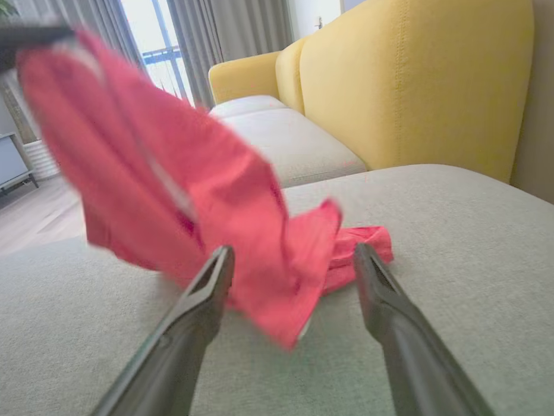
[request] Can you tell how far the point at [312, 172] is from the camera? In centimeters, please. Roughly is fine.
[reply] About 66 centimeters
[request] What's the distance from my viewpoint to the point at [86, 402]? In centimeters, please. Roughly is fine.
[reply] About 19 centimeters
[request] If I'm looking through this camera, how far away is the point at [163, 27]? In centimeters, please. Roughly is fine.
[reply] About 342 centimeters
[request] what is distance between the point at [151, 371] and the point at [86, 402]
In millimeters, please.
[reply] About 196 millimeters
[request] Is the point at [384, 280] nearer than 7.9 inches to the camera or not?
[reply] Yes
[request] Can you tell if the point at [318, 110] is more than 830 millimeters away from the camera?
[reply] Yes
